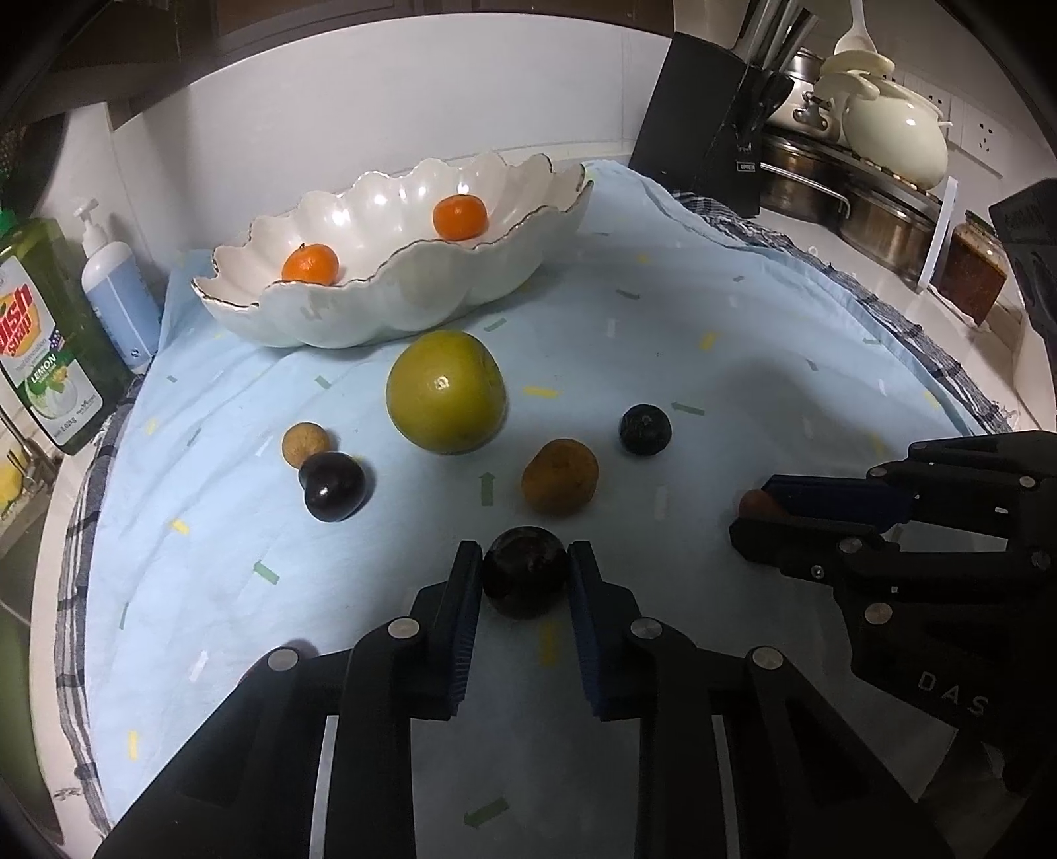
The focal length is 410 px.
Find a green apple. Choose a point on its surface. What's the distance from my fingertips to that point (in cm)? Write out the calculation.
Where the fingertips would meet: pixel (522, 555), depth ≈ 13.1 cm
Green apple: pixel (446, 392), depth ≈ 14.1 cm
Forward = object depth - fingertip depth = 14.1 - 13.1 = 1.0 cm
Right of the fingertips ≈ -2.7 cm
Down from the fingertips ≈ -5.5 cm
Straight-line distance = sqrt(forward^2 + right^2 + down^2) = sqrt(1.0^2 + (-2.7)^2 + (-5.5)^2) = 6.2 cm
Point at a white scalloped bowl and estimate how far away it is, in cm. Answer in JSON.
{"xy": [370, 311], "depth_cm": 17.3}
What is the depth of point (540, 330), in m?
0.218
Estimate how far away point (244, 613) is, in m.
0.121
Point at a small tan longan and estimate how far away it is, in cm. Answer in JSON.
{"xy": [306, 445], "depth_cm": 15.7}
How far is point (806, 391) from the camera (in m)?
0.176
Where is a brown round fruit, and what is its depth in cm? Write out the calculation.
Location: (560, 478)
Opposite edges: (533, 511), (589, 448)
Size in the image = sqrt((589 - 533)^2 + (511 - 448)^2) = 84 px
True size ≈ 2.9 cm
Depth = focal length * true size / size in the image = 410 * 2.9 / 84 = 14.2 cm
